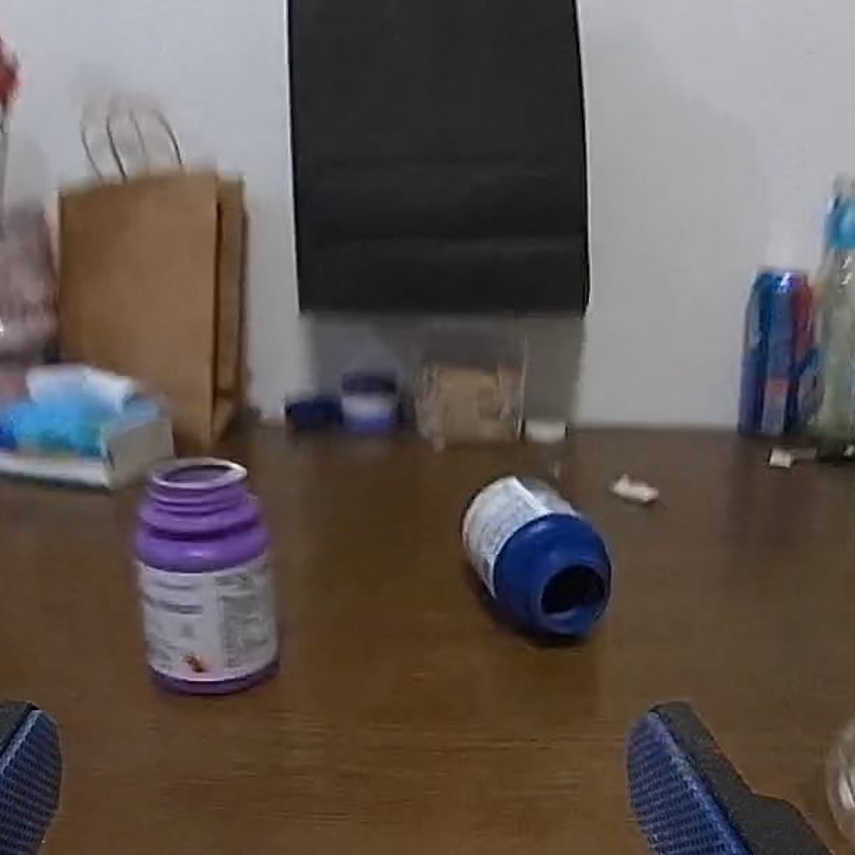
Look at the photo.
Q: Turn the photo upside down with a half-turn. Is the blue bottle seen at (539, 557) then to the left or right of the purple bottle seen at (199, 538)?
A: left
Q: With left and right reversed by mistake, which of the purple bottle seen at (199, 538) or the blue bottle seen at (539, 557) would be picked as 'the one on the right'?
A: the purple bottle
